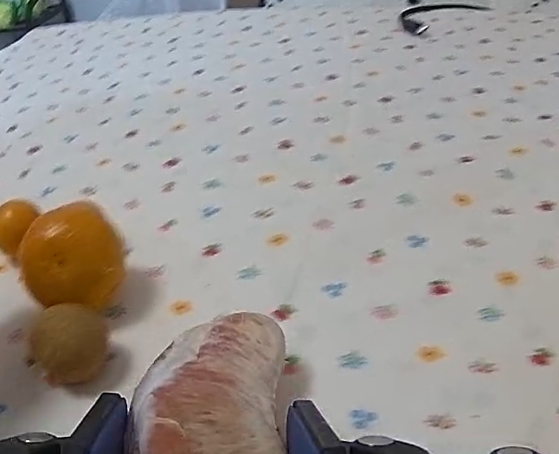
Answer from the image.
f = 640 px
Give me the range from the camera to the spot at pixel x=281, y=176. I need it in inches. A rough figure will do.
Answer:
12 in.
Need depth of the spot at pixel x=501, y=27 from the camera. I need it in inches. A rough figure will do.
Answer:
18 in.
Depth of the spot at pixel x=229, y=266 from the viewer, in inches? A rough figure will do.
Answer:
10 in.
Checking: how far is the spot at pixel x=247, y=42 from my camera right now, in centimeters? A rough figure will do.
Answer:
45 cm.
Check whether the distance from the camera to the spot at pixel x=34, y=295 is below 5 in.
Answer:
No.
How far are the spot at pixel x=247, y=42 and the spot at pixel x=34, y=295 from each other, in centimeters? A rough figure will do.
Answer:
29 cm.
